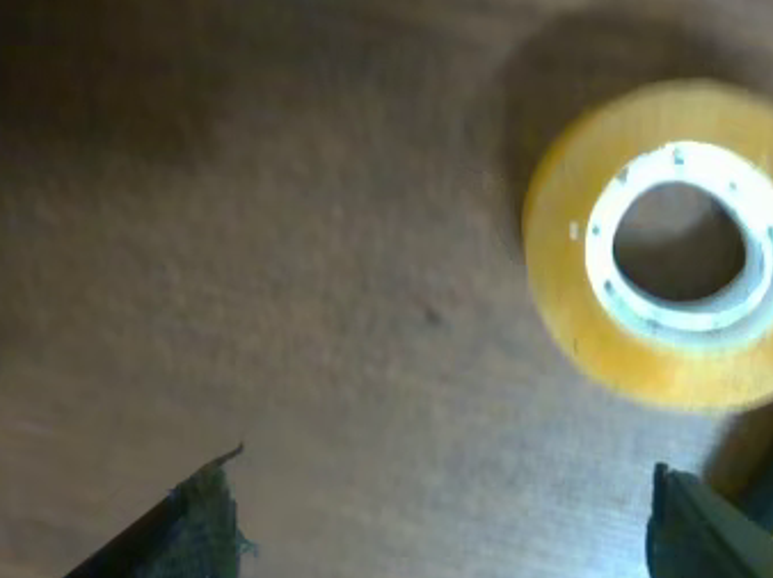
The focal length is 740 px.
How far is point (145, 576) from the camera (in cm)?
6.6
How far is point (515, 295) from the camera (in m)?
0.146
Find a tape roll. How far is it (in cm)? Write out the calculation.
Pixel: (712, 352)
Opposite edges: (695, 81), (695, 407)
Size in pixels = 407 - 81 = 326 px
Actual size ≈ 5.6 cm
Depth = focal length · actual size / size in pixels = 740 · 5.6 / 326 = 12.7 cm
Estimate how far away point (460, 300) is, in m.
0.147
